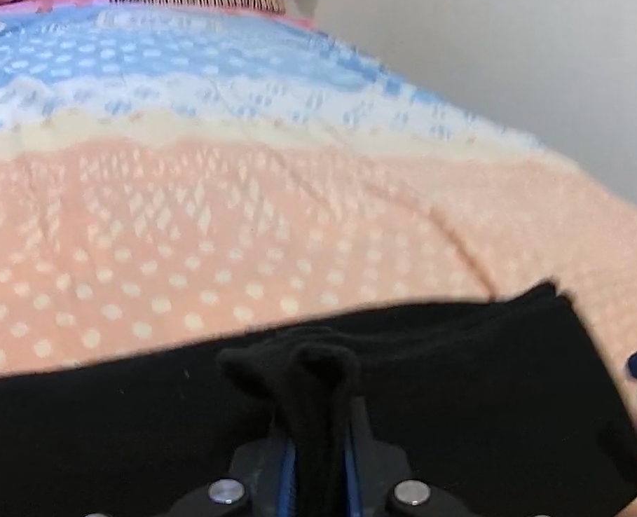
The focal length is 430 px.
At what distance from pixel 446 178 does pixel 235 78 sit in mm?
330

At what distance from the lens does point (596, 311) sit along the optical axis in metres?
0.29

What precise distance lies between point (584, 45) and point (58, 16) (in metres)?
1.58

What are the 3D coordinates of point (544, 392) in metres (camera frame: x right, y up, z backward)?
(0.111, -0.063, -0.182)

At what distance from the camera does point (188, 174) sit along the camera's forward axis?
0.32 m

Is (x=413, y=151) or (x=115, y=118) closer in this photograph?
(x=115, y=118)

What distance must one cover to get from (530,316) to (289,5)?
1991 millimetres

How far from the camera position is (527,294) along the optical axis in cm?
23.9

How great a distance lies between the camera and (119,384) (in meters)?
0.14

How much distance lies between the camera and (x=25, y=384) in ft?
0.42

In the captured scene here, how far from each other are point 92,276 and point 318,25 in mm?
2052

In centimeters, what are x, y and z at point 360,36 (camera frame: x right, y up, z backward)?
(21.4, 115.6, -201.4)

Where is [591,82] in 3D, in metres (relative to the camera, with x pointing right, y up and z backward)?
(0.914, 0.622, -1.152)

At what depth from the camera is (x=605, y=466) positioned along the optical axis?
160mm

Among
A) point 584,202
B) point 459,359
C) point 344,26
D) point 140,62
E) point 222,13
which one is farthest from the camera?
point 344,26

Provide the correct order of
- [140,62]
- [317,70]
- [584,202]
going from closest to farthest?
[584,202] < [140,62] < [317,70]

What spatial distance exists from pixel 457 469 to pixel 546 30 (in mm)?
1644

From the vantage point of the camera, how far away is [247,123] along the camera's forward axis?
0.44m

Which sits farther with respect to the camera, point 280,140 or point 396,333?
point 280,140

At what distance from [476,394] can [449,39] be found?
1877mm

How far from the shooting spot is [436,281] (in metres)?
0.27

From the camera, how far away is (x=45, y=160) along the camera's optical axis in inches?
11.56

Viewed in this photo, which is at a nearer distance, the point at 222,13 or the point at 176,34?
the point at 176,34
